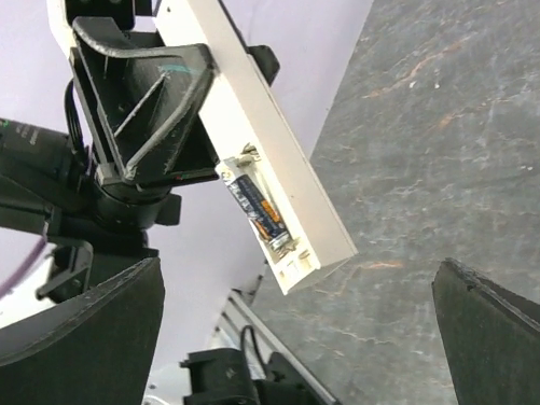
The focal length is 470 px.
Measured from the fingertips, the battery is 0.042 meters away.
